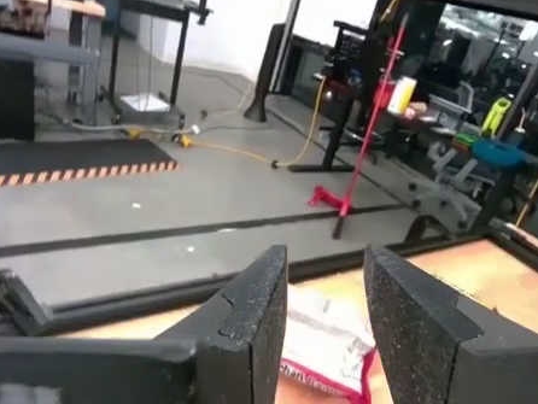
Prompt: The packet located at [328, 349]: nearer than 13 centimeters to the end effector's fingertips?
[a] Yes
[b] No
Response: [b]

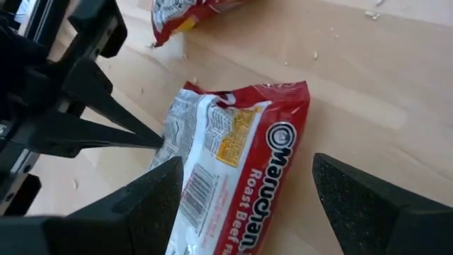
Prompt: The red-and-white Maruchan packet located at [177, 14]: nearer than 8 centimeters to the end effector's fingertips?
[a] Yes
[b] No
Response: [b]

